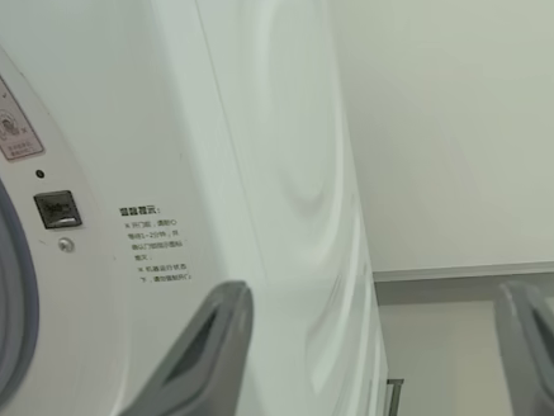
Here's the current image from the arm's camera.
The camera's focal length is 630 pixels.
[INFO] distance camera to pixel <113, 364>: 15.0in
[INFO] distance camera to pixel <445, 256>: 37.6in
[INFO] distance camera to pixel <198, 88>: 12.9in
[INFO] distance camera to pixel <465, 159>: 35.3in
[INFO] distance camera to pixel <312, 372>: 18.6in
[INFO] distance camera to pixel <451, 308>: 40.1in
